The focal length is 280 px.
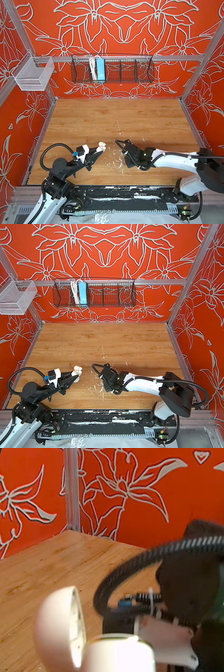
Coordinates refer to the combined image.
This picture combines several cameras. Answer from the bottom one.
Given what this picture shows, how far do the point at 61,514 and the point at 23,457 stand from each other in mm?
243

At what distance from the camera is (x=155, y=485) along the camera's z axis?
2.779 ft

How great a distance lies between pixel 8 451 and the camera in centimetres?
76.3

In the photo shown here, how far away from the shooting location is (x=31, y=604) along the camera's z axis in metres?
0.59

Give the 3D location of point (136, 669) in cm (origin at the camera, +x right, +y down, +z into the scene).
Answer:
(0.6, 2.6, 7.6)

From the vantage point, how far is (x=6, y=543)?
825 millimetres

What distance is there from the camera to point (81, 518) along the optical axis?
1042 millimetres

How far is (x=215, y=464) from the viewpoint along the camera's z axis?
29.04 inches

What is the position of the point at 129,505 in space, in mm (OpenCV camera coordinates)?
(57, -170, 919)

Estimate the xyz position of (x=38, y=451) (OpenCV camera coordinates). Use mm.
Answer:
(-223, -313, 851)

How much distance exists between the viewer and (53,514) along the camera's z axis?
968 millimetres

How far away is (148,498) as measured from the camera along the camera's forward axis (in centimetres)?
87.3

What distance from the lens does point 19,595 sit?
2.048ft
